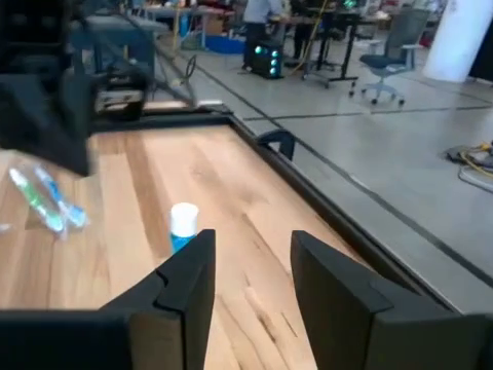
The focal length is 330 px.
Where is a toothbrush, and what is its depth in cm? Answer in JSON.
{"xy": [72, 211], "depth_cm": 41.3}
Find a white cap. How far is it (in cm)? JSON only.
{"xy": [184, 212], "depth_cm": 27.6}
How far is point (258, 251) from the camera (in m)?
0.376
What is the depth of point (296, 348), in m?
0.275
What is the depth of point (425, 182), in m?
2.409
